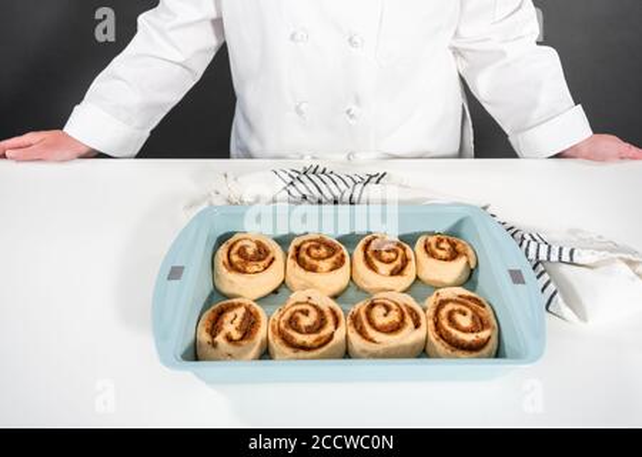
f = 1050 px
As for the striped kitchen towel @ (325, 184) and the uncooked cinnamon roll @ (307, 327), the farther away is the striped kitchen towel.
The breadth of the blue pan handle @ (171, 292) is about 3.4 cm.
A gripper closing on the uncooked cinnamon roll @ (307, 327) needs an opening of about 7.7 cm.
